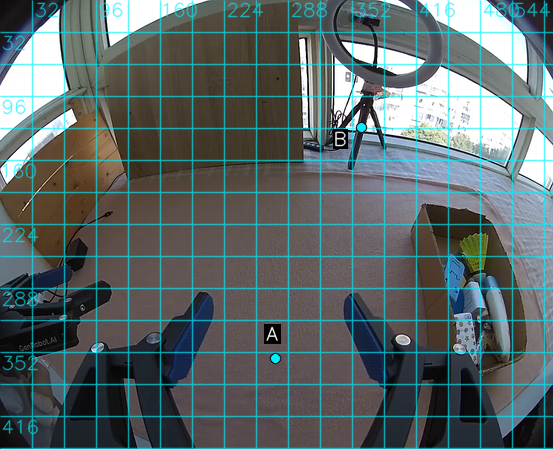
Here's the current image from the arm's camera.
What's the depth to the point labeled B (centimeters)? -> 41.9
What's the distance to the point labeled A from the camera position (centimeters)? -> 22.3
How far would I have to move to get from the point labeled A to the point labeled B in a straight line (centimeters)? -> 48.6
